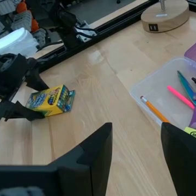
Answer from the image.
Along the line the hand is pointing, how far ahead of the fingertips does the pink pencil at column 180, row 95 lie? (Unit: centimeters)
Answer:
The axial distance from the jaws to the pink pencil at column 180, row 95 is 20.5 cm.
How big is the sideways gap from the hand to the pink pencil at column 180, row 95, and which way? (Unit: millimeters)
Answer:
Measured left/right from the fingertips, the pink pencil at column 180, row 95 sits 98 mm to the right.
